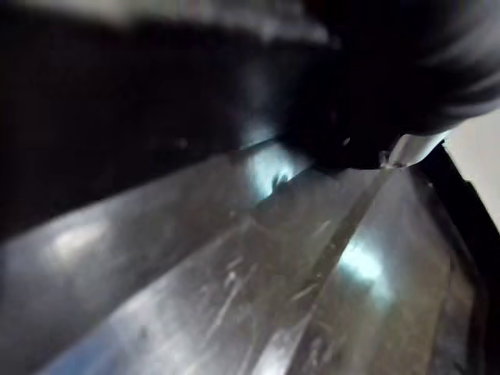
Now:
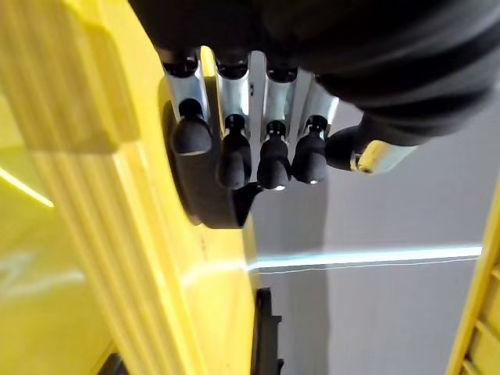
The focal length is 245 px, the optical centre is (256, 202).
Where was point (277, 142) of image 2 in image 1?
moved
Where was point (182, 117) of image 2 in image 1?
moved
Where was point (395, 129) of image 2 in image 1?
on the gripper
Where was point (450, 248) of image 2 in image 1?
out of view
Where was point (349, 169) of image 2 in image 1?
on the gripper
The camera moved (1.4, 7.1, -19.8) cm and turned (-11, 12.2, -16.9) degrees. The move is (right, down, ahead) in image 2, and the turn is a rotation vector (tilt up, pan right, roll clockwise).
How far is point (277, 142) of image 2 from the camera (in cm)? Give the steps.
Match in image 1: it moved, so can't triangulate
Estimated depth ~ 12.0 cm
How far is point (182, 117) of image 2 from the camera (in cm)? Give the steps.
Match in image 1: it moved, so can't triangulate
Estimated depth ~ 10.6 cm
